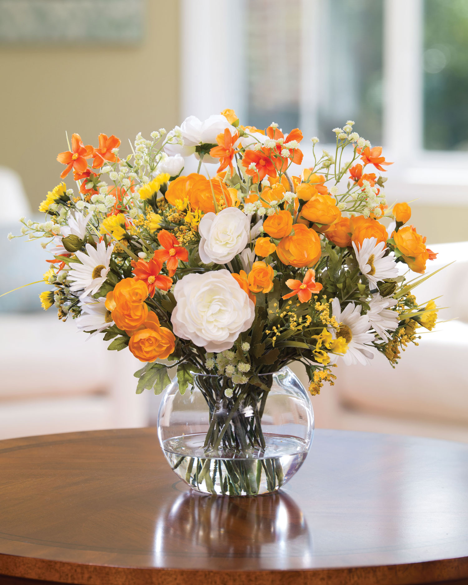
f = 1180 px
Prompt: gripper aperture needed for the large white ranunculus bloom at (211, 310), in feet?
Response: approx. 0.3 feet

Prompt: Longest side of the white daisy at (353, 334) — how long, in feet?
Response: approx. 0.3 feet

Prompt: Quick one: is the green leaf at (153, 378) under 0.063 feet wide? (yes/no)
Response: no

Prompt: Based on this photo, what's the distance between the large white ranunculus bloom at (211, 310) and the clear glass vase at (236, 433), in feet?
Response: approx. 0.6 feet

